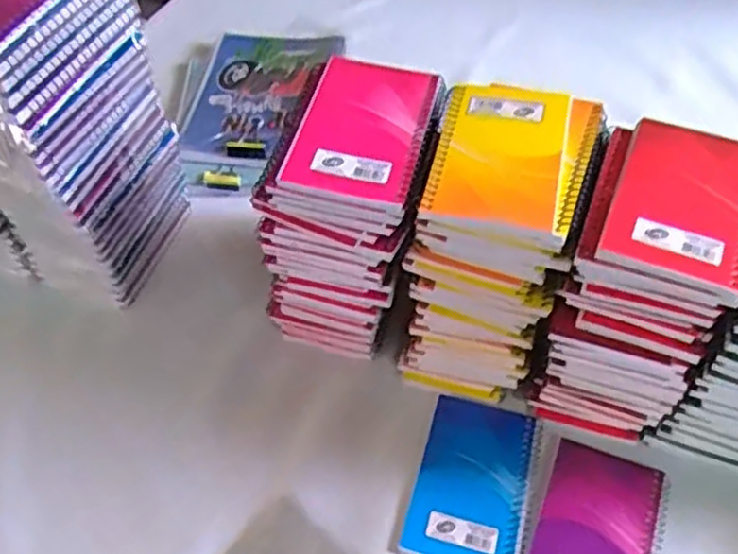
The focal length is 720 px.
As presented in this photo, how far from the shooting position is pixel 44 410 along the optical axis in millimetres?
604

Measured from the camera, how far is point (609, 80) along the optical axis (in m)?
0.894

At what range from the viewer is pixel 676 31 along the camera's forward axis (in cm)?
95.2

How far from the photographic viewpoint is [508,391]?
598 millimetres

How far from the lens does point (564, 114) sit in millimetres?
490

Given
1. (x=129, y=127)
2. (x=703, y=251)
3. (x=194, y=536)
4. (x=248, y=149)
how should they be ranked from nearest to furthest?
(x=703, y=251) < (x=194, y=536) < (x=129, y=127) < (x=248, y=149)

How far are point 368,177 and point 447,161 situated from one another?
2.08 inches

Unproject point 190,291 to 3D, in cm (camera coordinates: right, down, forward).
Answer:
(-16.3, 1.3, 65.7)

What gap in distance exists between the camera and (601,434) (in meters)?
0.578

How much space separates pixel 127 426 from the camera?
0.587 meters

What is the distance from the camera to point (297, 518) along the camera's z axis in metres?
0.531

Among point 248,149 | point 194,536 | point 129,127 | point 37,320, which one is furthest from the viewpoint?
point 248,149

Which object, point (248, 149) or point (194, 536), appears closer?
point (194, 536)

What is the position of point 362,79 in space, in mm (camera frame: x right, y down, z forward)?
(-5, -143, 524)

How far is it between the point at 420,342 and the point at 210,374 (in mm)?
183

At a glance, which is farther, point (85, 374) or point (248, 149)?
point (248, 149)

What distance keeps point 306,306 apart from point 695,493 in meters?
0.334

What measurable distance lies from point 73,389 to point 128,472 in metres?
0.104

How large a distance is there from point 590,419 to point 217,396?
1.009ft

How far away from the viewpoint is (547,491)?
54.4 centimetres

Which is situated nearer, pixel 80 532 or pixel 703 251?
pixel 703 251

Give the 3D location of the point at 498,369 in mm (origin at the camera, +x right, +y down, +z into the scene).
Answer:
(104, 74, 578)

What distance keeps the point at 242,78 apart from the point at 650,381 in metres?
0.569
